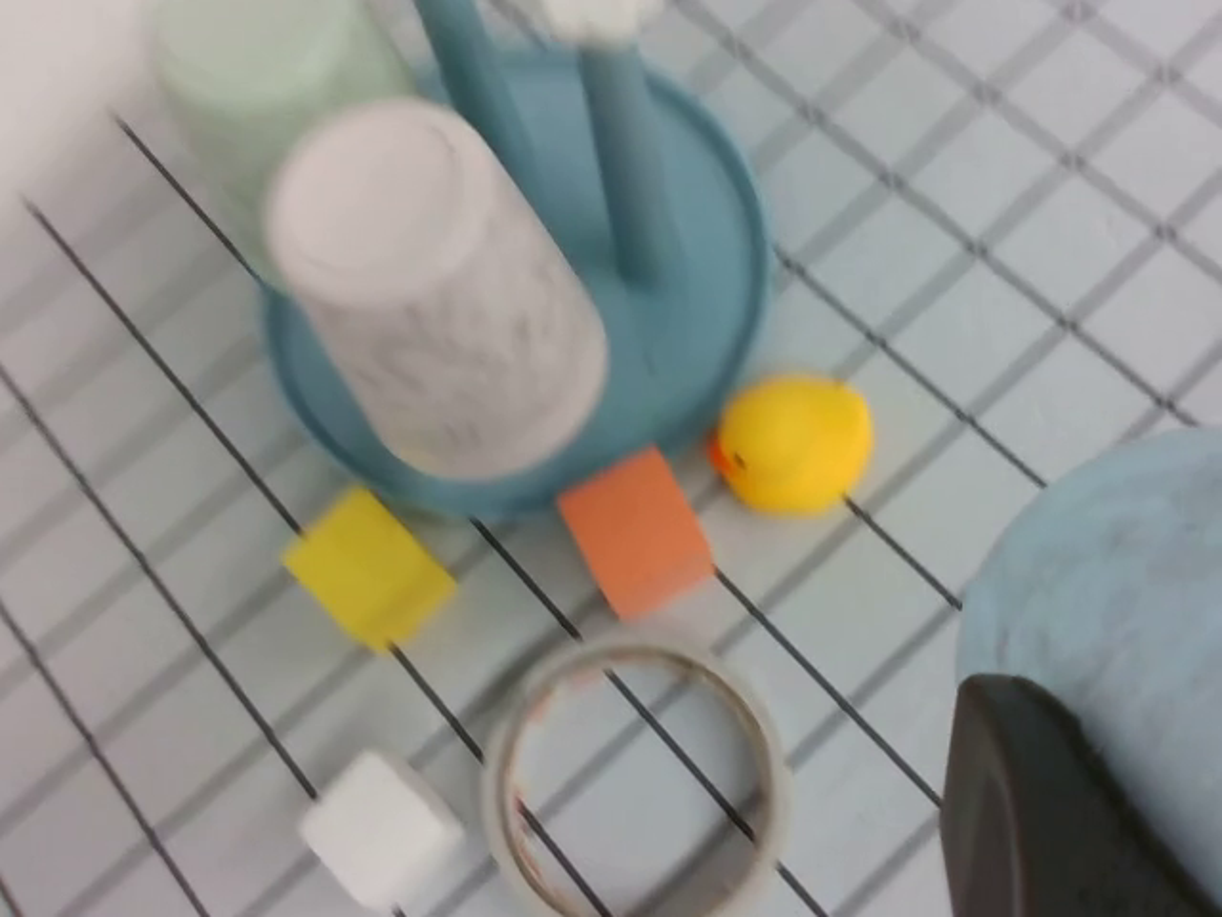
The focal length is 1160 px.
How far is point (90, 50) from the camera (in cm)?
45.3
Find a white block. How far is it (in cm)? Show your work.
Position in the image: (380, 831)
Endpoints: (331, 782), (431, 882)
Apparent size = √((431 − 331)² + (882 − 782)²) = 141 px
True size ≈ 4.3 cm
Depth = focal length × true size / apparent size = 1160 × 4.3 / 141 = 35.4 cm
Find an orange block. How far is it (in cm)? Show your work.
Position in the image: (634, 532)
Endpoints: (604, 470), (673, 598)
Apparent size = √((673 − 604)² + (598 − 470)²) = 145 px
True size ≈ 4.7 cm
Depth = focal length × true size / apparent size = 1160 × 4.7 / 145 = 37.6 cm
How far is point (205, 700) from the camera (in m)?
0.391
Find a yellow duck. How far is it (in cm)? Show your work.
Position in the image: (795, 446)
Endpoints: (716, 431), (870, 459)
Apparent size = √((870 − 716)² + (459 − 431)²) = 157 px
True size ≈ 5.1 cm
Depth = focal length × true size / apparent size = 1160 × 5.1 / 157 = 37.7 cm
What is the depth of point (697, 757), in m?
0.367
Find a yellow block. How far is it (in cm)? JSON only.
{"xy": [369, 568], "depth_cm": 37.9}
